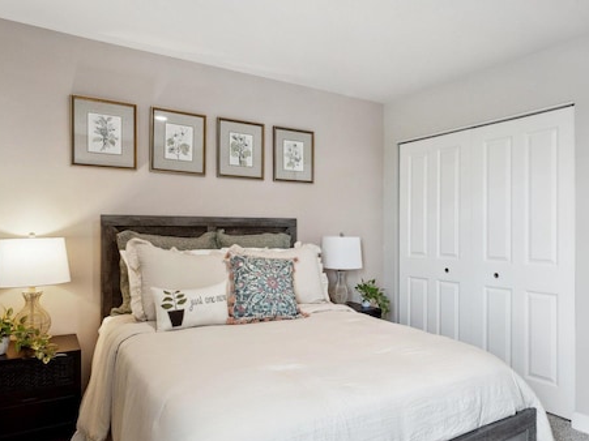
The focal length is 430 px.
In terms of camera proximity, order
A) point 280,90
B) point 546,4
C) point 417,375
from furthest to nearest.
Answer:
point 280,90
point 546,4
point 417,375

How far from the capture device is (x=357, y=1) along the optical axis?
241cm

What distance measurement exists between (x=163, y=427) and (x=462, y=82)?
3.33 metres

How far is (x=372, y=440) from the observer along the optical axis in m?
1.34

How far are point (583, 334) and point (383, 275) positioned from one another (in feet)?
5.87

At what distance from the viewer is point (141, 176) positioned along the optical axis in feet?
9.99

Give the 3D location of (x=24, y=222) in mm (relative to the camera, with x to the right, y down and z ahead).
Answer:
(-1626, 15, 2658)

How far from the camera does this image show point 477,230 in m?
3.38

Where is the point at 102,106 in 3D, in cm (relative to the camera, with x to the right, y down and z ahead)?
(-126, -75, 291)

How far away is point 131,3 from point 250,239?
1623 millimetres

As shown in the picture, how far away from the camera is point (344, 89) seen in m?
3.85

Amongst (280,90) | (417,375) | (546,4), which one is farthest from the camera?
(280,90)

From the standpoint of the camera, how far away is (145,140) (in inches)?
121

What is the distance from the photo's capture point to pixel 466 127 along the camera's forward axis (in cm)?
348

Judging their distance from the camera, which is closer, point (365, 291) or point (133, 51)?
point (133, 51)

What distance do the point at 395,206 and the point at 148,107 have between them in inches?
91.4

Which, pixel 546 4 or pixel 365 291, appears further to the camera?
pixel 365 291

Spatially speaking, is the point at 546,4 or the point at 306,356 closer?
the point at 306,356

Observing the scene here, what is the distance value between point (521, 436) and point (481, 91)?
2.58 metres

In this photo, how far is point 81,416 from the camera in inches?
90.5

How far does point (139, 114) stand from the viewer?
10.00 feet

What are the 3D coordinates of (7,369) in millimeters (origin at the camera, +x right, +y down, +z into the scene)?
(-1434, 750, 2178)

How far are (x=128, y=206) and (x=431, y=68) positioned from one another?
2.46m
